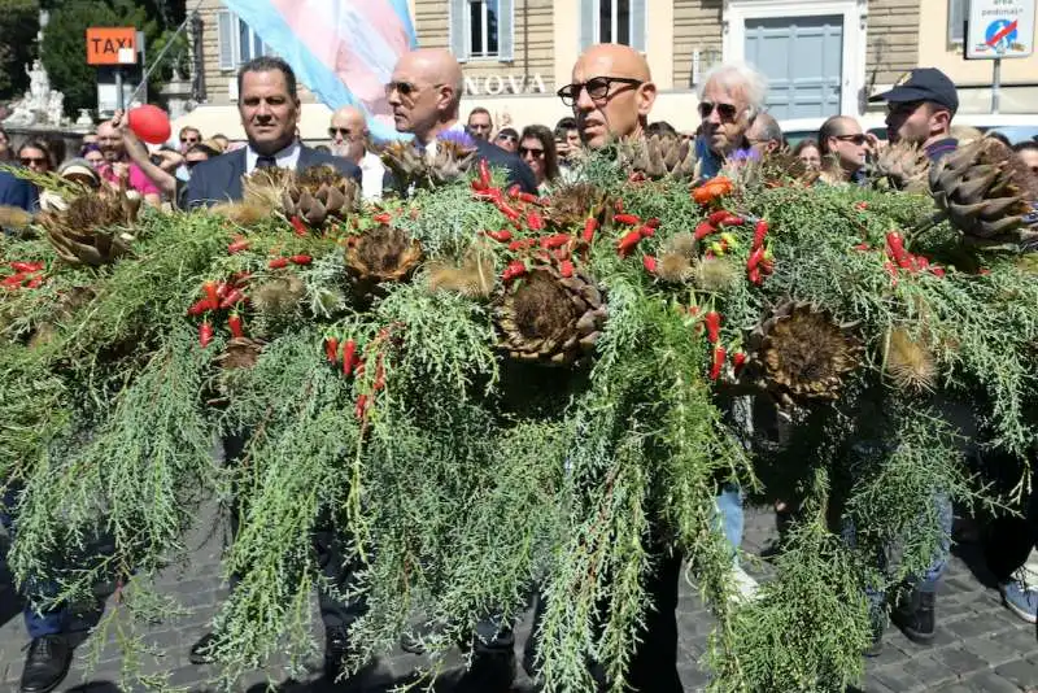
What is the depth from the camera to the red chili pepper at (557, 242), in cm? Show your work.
Opposite edges: (540, 245), (571, 236)
Actual span parallel to the image plane ≈ 6.0 cm
Span in the image = sqrt((571 - 540)^2 + (245 - 236)^2) = 32 px
Focal length ≈ 960 px
Depth = focal length * actual span / span in the image = 960 * 6.0 / 32 = 180.0 cm
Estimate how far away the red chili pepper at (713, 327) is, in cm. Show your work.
Opposite edges: (712, 310), (712, 344)
Actual span parallel to the image plane ≈ 6.0 cm
Span in the image = 344 - 310 = 34 px
Depth = focal length * actual span / span in the image = 960 * 6.0 / 34 = 169.4 cm
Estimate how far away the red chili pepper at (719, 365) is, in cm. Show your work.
Opposite edges: (720, 345), (715, 380)
Actual span parallel to the image plane ≈ 6.4 cm
Span in the image = sqrt((720 - 715)^2 + (380 - 345)^2) = 35 px
Depth = focal length * actual span / span in the image = 960 * 6.4 / 35 = 175.5 cm
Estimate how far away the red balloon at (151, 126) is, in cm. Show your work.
Opposite edges: (127, 123), (170, 123)
Actual span parallel to the image plane ≈ 29.1 cm
Span in the image = 170 - 127 = 43 px
Depth = focal length * actual span / span in the image = 960 * 29.1 / 43 = 649.7 cm
